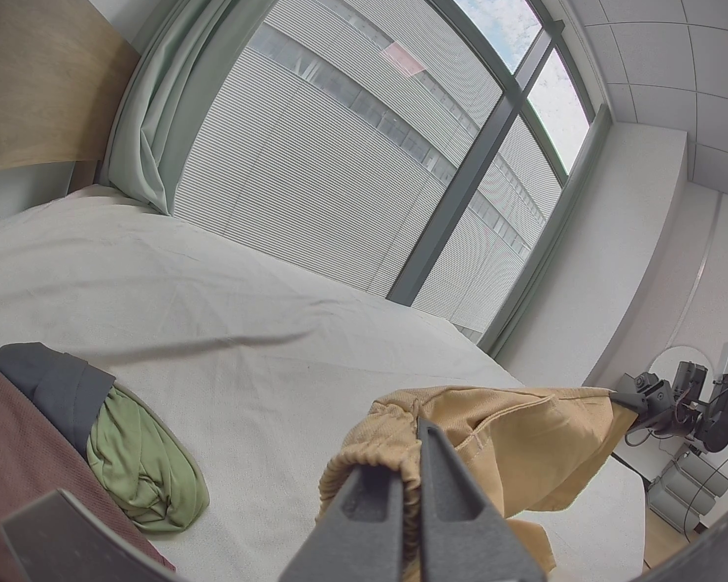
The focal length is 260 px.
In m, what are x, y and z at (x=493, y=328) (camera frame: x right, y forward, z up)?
(1.051, 1.902, -0.308)

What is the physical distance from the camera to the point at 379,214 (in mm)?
1334

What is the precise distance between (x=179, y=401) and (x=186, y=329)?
0.514 feet

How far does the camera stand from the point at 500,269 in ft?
5.92

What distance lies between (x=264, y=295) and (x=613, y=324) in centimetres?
215.1

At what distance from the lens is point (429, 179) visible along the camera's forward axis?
1373mm

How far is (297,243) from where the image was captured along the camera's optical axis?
120.1cm

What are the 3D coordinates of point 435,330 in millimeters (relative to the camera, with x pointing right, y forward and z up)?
(369, 1277, -206)

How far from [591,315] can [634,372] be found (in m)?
0.80

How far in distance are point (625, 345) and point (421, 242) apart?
6.751 feet

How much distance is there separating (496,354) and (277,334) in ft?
6.34

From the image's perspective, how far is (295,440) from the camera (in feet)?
1.05

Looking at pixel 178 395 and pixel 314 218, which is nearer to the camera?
pixel 178 395

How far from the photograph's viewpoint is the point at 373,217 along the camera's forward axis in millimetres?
1323

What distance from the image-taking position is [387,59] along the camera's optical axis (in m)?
0.97

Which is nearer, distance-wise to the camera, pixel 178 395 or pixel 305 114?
pixel 178 395

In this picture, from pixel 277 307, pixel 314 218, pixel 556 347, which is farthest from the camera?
pixel 556 347

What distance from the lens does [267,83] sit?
2.760ft

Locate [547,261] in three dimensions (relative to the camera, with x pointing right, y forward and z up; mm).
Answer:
(1494, 1757, 247)

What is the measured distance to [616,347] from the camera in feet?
4.81

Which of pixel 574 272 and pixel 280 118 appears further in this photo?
pixel 574 272

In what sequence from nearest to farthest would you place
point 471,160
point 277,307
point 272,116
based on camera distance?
point 277,307, point 272,116, point 471,160

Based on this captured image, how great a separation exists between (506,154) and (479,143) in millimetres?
236
